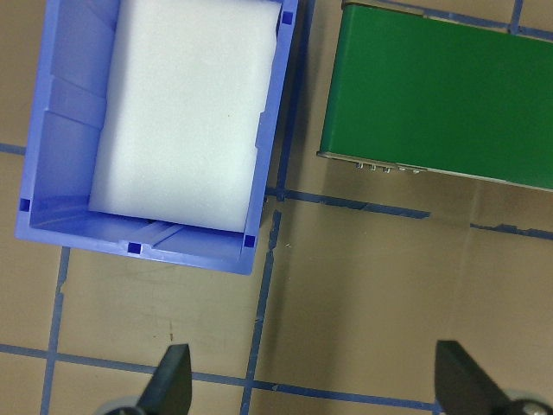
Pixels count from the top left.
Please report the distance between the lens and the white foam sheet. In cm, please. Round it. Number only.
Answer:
44
